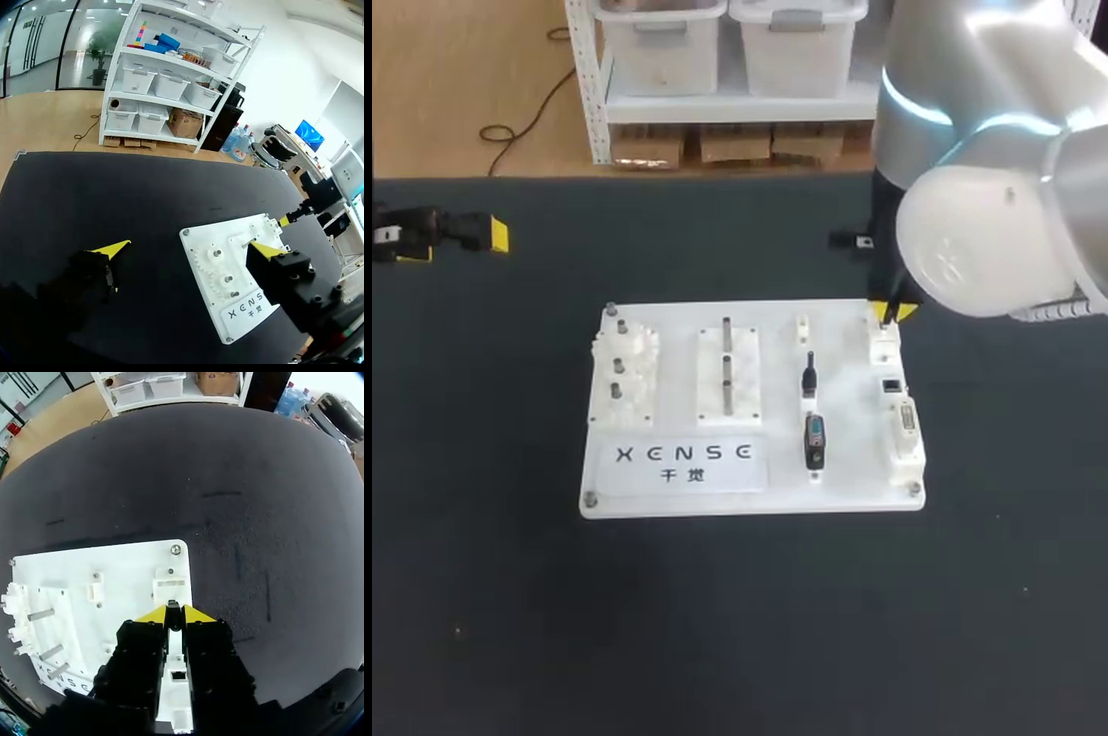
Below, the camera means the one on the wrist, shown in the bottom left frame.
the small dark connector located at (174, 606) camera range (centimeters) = 11
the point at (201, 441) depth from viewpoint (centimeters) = 17
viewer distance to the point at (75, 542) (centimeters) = 16
